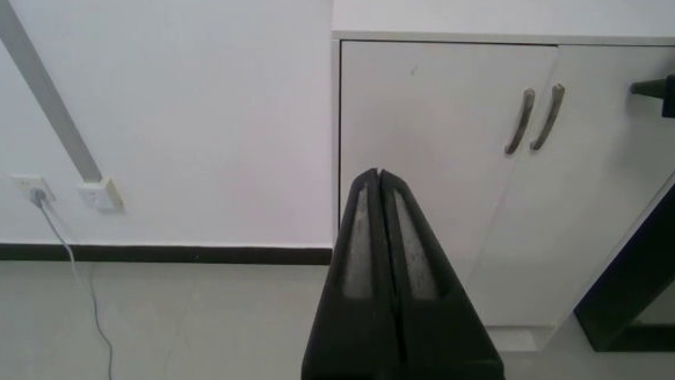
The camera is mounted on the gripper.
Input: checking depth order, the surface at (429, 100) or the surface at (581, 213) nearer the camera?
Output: surface at (429, 100)
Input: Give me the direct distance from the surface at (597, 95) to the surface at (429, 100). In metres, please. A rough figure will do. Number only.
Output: 0.18
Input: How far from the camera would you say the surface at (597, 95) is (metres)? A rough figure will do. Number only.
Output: 0.39
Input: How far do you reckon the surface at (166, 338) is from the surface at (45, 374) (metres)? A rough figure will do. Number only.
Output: 0.23
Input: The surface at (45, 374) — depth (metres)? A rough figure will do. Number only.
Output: 0.76
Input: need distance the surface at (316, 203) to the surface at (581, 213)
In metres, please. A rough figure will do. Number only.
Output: 0.50
